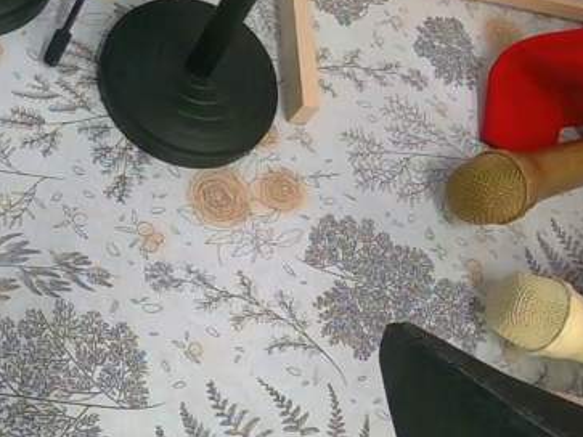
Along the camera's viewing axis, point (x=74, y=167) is 37 centimeters out.
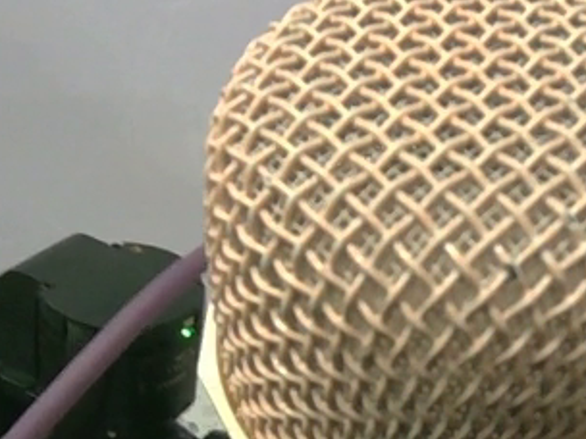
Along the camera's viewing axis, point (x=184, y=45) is 72 centimeters out.
